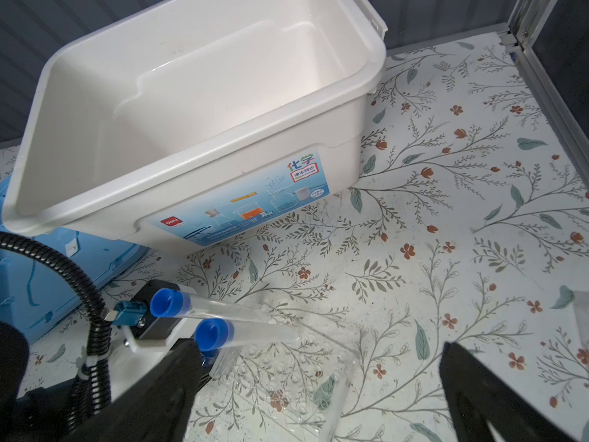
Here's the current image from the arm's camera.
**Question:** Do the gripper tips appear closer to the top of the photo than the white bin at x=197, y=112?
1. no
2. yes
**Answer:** 1

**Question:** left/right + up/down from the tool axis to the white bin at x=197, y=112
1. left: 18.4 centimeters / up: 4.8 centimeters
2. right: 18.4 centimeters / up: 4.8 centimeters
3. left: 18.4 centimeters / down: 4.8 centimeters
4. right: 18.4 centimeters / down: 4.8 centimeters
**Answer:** 1

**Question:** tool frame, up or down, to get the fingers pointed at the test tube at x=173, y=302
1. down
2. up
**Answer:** 1

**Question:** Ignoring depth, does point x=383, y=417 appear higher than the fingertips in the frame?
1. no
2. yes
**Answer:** 1

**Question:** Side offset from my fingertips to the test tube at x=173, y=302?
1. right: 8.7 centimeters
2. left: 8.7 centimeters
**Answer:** 2

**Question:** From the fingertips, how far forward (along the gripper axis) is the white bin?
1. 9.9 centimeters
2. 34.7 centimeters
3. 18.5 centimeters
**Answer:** 2

